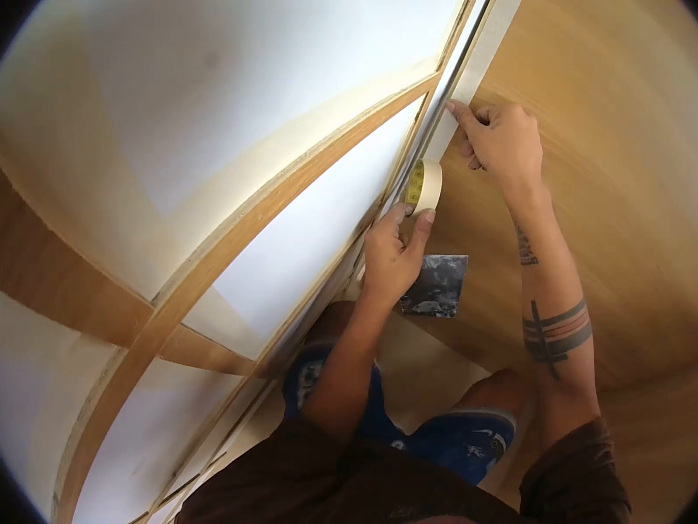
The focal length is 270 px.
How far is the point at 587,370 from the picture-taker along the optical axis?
0.189m

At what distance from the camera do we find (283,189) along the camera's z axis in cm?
11.9

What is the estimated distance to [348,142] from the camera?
149 mm

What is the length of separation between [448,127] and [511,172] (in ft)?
0.387

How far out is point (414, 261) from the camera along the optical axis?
1.109 feet

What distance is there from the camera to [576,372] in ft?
0.631

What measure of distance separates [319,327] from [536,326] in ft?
1.442

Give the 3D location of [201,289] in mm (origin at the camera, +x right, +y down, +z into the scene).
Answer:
(-63, 12, 102)

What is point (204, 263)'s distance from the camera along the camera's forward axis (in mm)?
96

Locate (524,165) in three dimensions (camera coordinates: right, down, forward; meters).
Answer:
(0.176, -0.097, 0.214)

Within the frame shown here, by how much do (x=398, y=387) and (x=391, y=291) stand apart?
550mm

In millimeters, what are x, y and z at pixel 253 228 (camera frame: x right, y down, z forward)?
(-43, -15, 116)

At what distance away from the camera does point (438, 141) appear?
1.026ft

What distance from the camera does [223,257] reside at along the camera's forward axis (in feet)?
0.350

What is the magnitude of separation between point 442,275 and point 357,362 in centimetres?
17.2

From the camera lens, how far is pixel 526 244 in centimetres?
23.4
